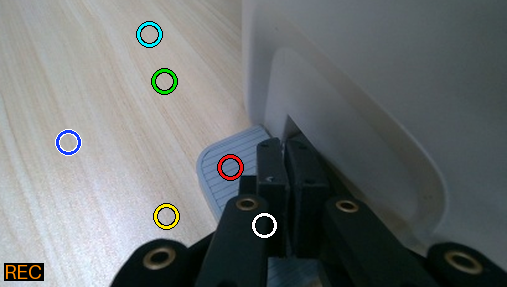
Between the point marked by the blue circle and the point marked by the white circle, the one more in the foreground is the point marked by the white circle.
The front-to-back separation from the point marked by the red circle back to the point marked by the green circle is 0.043 meters.
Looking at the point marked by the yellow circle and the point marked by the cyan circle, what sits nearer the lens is the point marked by the yellow circle.
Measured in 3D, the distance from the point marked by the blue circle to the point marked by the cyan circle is 0.089 meters.
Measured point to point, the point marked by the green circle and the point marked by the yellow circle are 0.079 meters apart.
